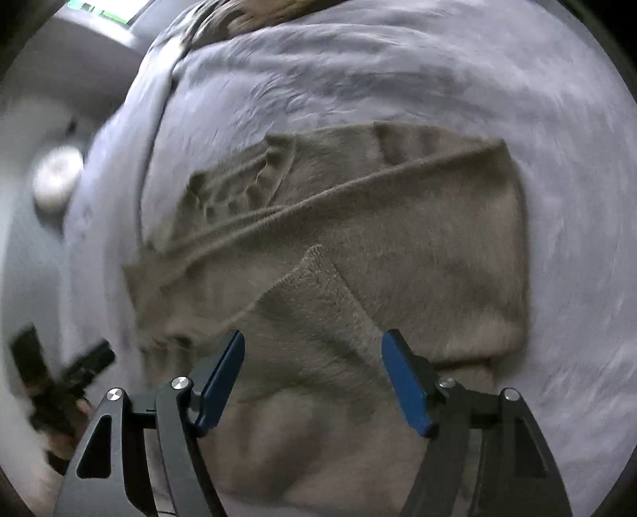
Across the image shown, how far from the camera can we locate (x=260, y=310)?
0.643 feet

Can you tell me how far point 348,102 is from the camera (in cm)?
19.2

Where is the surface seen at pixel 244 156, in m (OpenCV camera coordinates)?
(-0.074, -0.127, 0.240)

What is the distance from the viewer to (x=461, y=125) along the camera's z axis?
14.5 cm

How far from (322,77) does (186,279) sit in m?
0.277

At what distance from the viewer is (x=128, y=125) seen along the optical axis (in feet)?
1.444

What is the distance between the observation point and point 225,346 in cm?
9.7

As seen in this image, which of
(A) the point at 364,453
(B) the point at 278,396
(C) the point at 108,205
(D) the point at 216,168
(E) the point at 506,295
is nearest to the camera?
(E) the point at 506,295

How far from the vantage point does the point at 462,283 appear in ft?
0.455

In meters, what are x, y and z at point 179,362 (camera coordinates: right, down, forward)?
(-0.160, 0.109, 0.249)

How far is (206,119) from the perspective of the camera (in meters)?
0.290

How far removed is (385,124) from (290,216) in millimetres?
118

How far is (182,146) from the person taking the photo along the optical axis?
0.312 meters

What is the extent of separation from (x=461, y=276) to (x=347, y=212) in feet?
0.317

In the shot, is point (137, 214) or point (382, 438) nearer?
point (382, 438)

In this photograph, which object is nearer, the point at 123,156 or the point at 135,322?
the point at 135,322

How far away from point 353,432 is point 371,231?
0.502 feet

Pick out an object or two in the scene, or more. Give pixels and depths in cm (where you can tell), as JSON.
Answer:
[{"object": "round white cushion", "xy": [56, 179]}, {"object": "pale lavender bedspread", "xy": [398, 72], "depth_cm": 16.1}, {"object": "tan knitted garment", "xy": [358, 247], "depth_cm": 17.6}]
